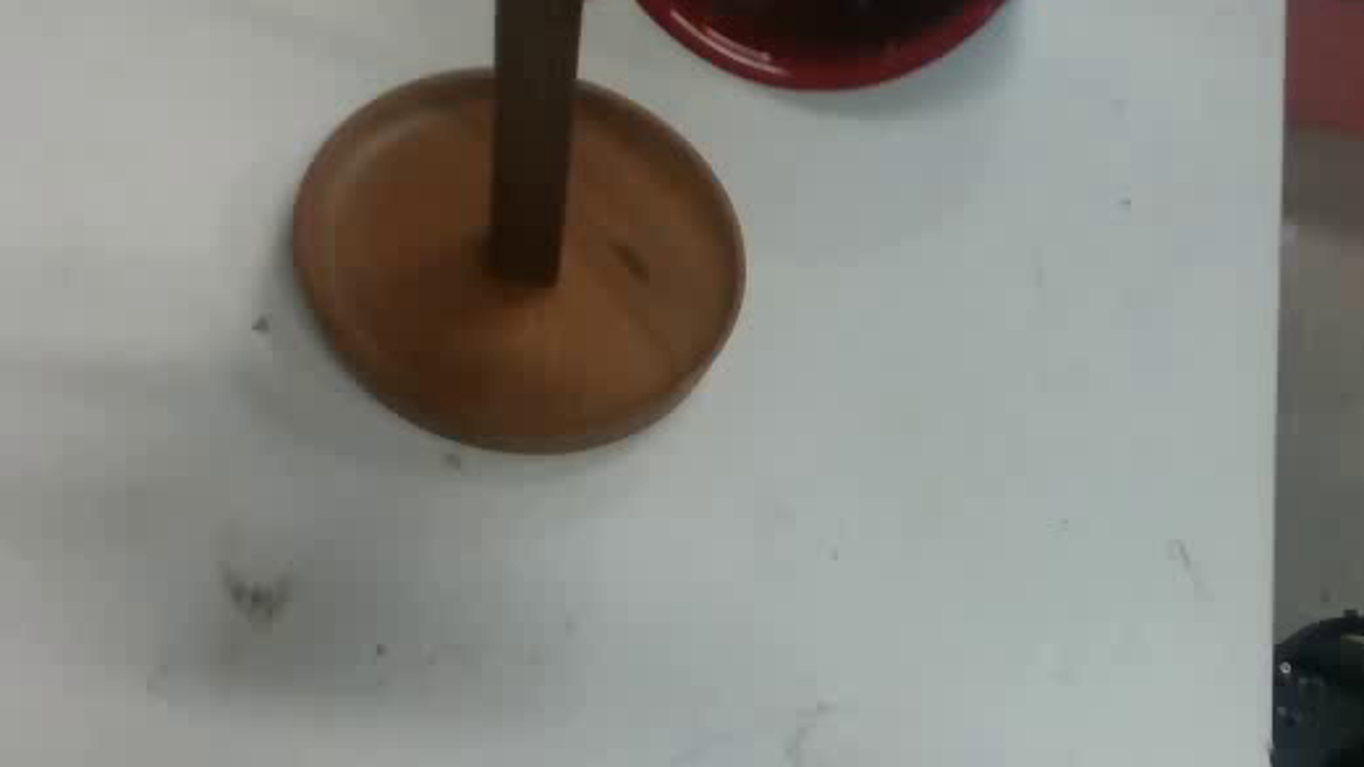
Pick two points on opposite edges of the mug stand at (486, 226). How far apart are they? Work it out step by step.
Physical size ≈ 14.1 cm
Edge pixels: (320, 316), (668, 129)
Size in pixels = √((668 − 320)² + (316 − 129)²) = 395 px
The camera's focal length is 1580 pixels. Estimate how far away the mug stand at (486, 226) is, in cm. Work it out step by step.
Distance from the camera = focal length × physical size / size in pixels = 1580 × 14.1 / 395 = 56.4 cm
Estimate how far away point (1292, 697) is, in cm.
103.6
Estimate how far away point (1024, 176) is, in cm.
61.7
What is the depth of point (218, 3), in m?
0.578
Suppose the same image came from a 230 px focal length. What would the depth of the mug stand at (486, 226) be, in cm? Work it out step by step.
Distance from the camera = focal length × physical size / size in pixels = 230 × 14.1 / 395 = 8.2 cm
